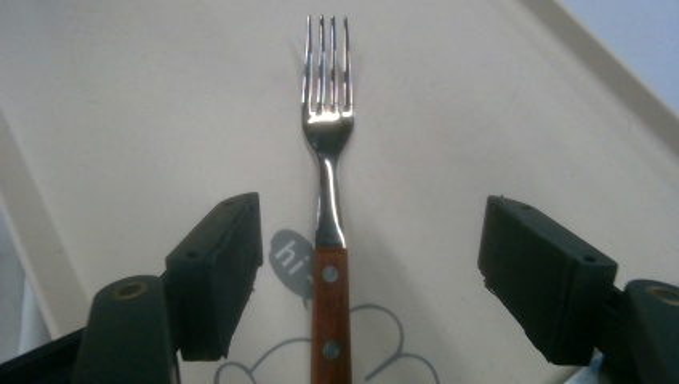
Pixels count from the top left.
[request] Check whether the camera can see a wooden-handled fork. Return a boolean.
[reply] True
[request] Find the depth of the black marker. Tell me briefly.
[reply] There isn't a black marker in this view.
